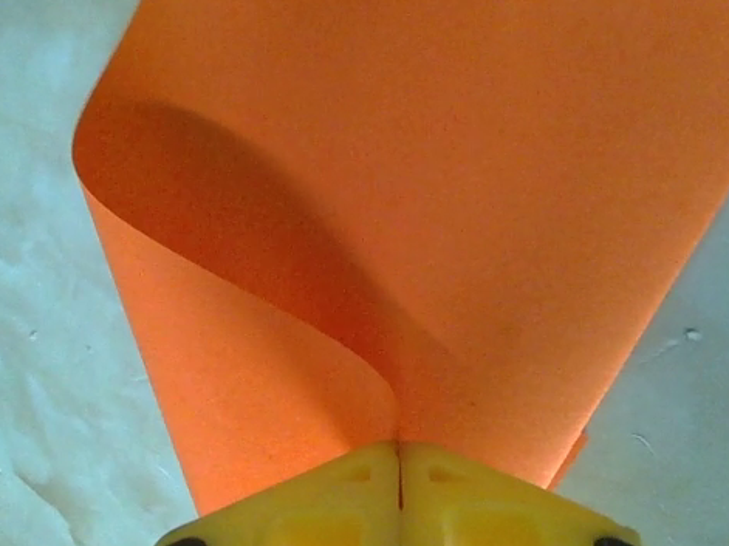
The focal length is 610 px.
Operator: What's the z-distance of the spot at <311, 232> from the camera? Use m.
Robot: approx. 0.098 meters
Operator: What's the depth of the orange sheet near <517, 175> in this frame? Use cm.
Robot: approx. 8.4 centimeters
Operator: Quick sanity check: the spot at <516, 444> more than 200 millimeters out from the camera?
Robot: no
